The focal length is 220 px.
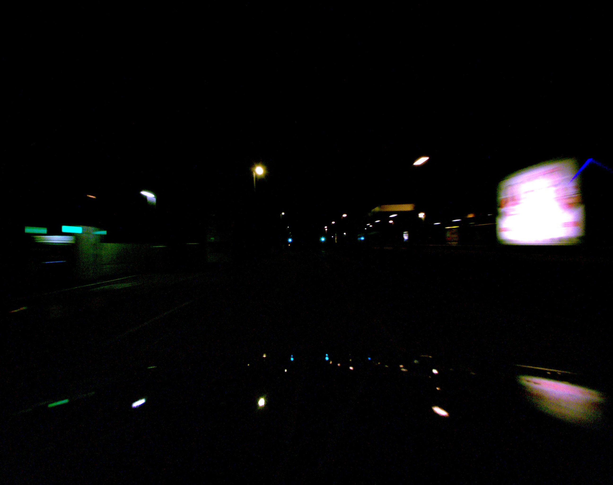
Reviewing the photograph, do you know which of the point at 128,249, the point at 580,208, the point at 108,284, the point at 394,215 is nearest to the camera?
the point at 580,208

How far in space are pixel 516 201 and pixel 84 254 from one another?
46.0 feet

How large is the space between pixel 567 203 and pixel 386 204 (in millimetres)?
10190

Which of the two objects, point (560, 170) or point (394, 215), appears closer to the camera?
point (560, 170)

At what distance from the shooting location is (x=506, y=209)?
16.5 ft

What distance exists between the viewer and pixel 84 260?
8.44 meters

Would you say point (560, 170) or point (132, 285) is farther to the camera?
point (132, 285)

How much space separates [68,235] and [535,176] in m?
14.1

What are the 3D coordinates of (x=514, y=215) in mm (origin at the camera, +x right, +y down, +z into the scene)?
(4739, -676, 4939)

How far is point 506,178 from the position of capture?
5020 millimetres

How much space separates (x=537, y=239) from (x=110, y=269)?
1585 cm

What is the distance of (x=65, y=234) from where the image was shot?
799cm

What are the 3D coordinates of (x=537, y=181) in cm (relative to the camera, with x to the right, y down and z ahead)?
(468, -129, 439)

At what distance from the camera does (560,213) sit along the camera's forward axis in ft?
13.3

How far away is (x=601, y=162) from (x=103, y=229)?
194ft

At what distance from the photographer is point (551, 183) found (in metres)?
4.16

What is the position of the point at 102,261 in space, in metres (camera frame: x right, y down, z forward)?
(-9.92, 0.81, 10.40)

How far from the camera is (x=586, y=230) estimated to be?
3.78 m

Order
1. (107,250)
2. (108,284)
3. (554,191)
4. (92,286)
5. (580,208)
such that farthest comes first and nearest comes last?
(107,250) → (108,284) → (92,286) → (554,191) → (580,208)

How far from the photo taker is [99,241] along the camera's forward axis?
8.57m

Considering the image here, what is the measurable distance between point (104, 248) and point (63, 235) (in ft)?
8.59

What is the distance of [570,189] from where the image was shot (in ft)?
12.7

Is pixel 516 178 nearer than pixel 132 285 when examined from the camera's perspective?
Yes
